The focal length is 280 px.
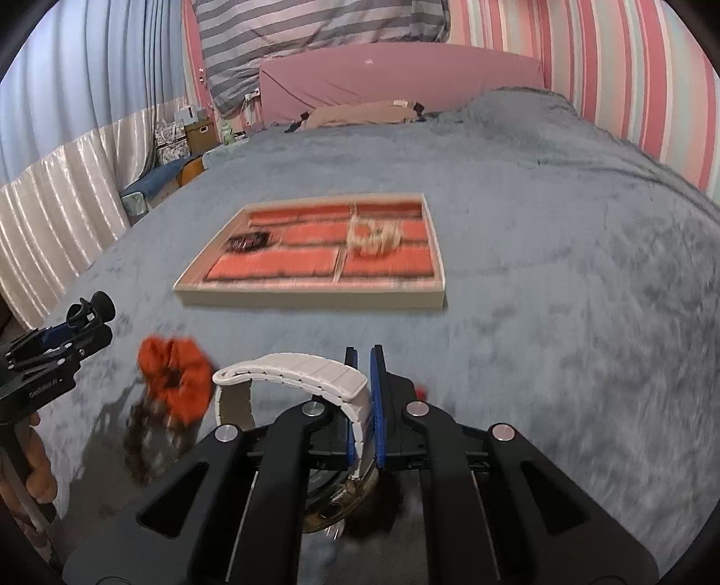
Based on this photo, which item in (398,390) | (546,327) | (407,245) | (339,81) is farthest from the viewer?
(339,81)

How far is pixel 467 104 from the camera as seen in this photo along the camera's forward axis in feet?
4.30

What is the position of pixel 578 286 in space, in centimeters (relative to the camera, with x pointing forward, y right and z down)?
(27.7, 28.1, 0.1)

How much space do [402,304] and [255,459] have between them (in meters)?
0.23

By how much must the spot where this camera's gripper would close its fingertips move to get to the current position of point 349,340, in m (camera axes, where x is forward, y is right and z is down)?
(0.135, -0.011, 0.015)

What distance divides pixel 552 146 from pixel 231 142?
2039mm

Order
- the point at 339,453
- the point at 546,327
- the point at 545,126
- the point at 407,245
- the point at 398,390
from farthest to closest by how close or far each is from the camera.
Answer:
the point at 545,126, the point at 407,245, the point at 546,327, the point at 398,390, the point at 339,453

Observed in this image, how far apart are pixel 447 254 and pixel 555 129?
0.79 m

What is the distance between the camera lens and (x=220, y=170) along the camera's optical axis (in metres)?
0.89

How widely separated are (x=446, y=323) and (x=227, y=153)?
1.97m

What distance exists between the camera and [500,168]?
646 mm

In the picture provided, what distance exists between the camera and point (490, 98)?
3.862ft

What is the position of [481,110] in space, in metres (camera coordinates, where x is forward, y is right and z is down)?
(1.167, 0.649, -0.944)

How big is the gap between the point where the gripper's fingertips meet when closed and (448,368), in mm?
133

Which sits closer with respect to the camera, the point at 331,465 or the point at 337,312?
the point at 331,465

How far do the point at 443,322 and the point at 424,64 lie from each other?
1.84 m

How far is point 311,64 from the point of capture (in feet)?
4.64

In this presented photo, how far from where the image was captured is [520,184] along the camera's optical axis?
546 millimetres

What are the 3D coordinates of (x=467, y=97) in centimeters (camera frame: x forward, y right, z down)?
(139.0, 69.0, -121.5)

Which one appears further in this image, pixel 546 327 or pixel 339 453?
pixel 546 327

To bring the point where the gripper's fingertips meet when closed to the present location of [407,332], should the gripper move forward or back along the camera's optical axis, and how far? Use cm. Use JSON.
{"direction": "forward", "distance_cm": 13.8}

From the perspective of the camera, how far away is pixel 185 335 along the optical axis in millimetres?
285

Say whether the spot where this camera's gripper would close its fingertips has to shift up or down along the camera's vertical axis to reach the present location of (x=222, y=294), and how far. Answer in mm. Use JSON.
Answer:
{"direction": "up", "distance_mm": 27}

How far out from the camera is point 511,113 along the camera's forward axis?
0.98m

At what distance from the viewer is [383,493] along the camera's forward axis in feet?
0.51

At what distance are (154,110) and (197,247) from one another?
198.1 centimetres
